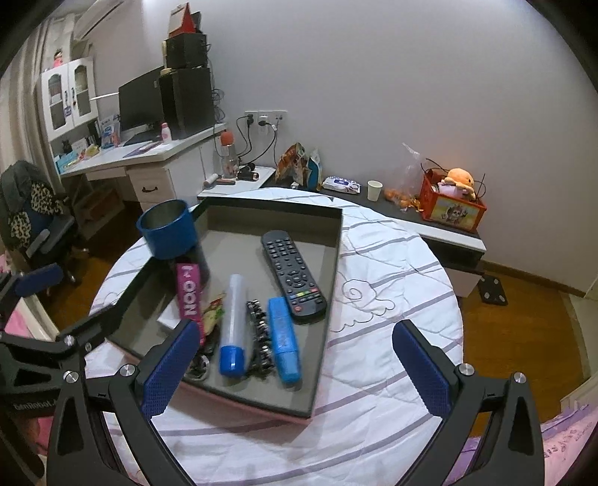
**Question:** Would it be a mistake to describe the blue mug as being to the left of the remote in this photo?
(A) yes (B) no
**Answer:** (B)

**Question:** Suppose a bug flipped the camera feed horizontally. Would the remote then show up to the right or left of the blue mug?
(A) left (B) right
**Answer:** (A)

